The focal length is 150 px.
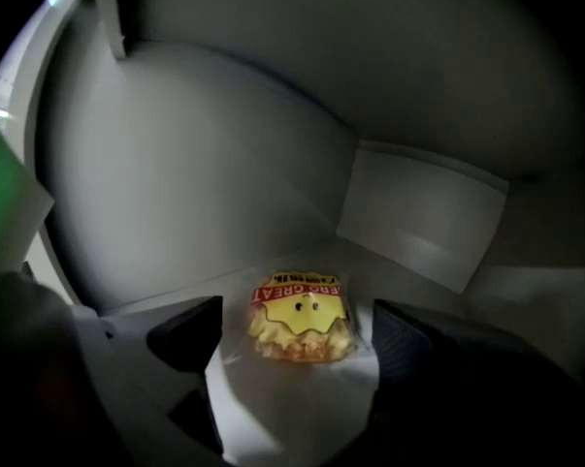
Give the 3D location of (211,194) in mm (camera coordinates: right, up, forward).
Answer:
(-76, 37, 125)

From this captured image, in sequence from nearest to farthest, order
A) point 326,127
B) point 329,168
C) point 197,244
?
point 197,244 < point 326,127 < point 329,168

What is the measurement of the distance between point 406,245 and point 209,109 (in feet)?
1.151

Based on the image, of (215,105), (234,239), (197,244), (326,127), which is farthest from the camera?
(326,127)

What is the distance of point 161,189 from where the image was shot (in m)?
0.092

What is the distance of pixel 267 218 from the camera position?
184mm

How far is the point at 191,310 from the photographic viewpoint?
0.217 ft

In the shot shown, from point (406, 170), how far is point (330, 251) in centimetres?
21.2

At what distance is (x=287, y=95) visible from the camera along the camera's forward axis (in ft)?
0.414

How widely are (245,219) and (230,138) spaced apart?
0.087m

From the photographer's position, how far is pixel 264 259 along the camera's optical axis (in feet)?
0.694

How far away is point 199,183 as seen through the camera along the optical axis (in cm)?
11.2

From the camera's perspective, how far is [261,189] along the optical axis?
0.160 metres

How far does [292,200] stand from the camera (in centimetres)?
20.0

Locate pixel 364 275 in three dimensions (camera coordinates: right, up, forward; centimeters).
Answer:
(11.5, -6.8, 21.8)

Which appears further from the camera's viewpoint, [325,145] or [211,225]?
[325,145]

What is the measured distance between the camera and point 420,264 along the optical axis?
22.6cm

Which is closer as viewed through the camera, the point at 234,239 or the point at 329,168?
the point at 234,239

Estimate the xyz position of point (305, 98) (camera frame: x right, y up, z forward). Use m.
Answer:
(0.016, 0.169, 0.142)

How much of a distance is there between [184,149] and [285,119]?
11.2 centimetres

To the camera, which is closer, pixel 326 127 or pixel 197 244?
pixel 197 244

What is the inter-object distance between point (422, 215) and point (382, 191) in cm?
8.8

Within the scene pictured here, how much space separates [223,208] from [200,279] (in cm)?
8.9
